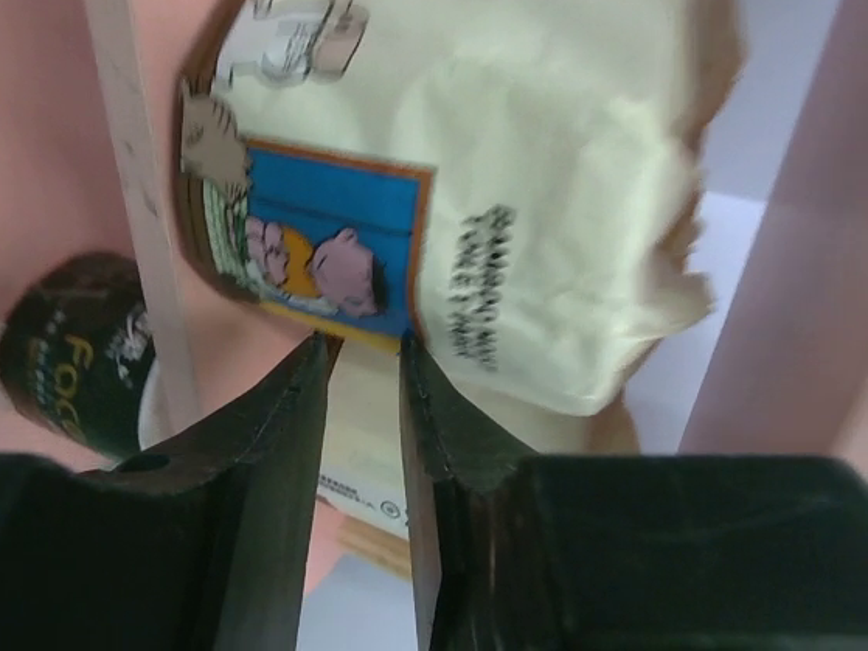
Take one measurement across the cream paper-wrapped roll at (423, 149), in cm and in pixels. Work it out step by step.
Real span ≈ 11.6 cm
Endpoints: (182, 119), (700, 185)
Apparent span = √((700 - 182)² + (185 - 119)²) = 522 px
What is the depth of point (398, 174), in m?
0.125
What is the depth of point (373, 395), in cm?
23.2
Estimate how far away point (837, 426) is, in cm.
10.6
